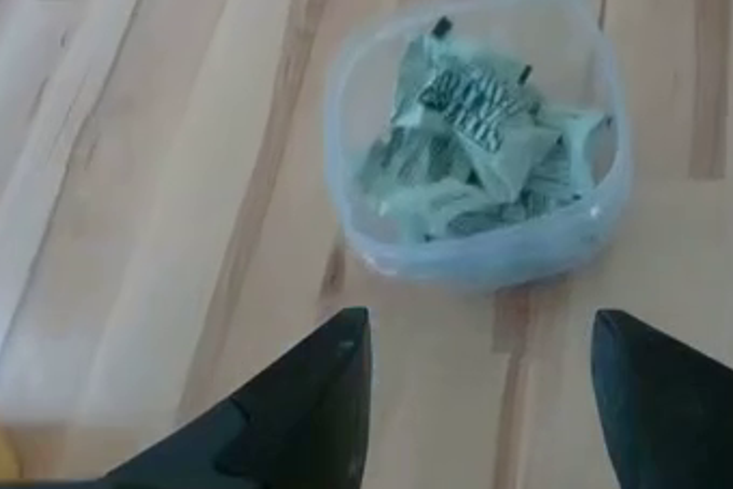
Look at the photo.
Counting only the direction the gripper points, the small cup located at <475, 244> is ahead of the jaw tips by 6.4 centimeters.
